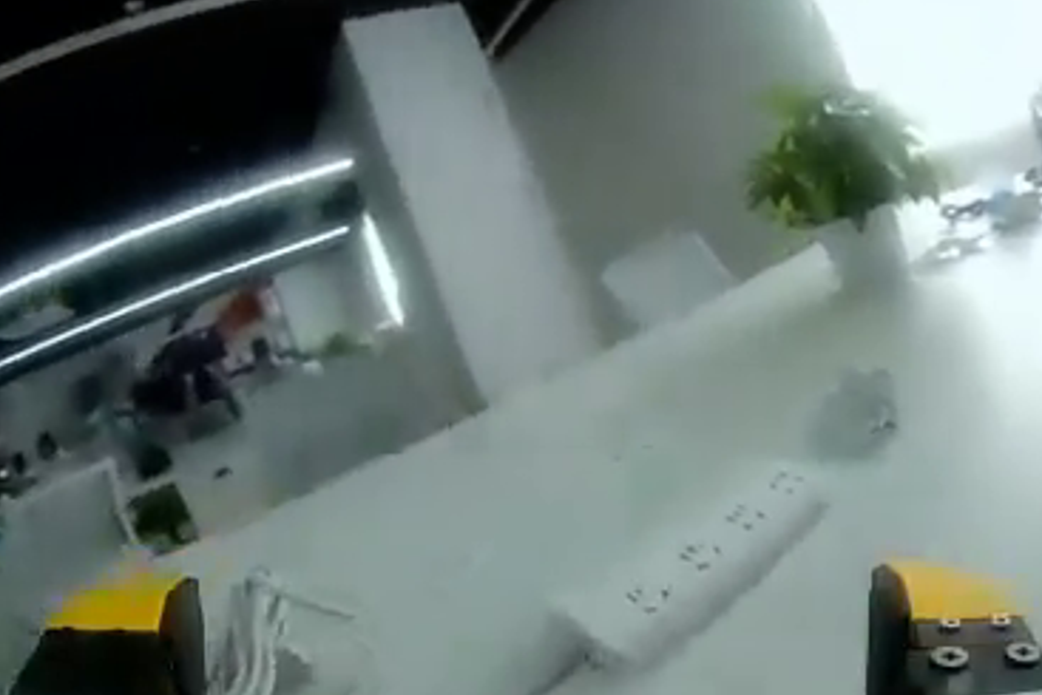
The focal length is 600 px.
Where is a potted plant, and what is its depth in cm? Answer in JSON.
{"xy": [844, 157], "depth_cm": 79.8}
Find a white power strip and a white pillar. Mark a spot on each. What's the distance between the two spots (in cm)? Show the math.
White power strip: pixel (694, 568), depth ≈ 32.6 cm
White pillar: pixel (447, 174), depth ≈ 280.7 cm
Offset in the image plane ≈ 87.3 cm
Depth offset = 280.7 − 32.6 = 248.1 cm
Total distance = √(offset in the image plane² + depth offset²) = √(87.3² + 248.1²) = 263.0 cm
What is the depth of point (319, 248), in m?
4.117
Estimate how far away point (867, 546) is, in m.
0.303
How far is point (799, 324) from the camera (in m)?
0.834
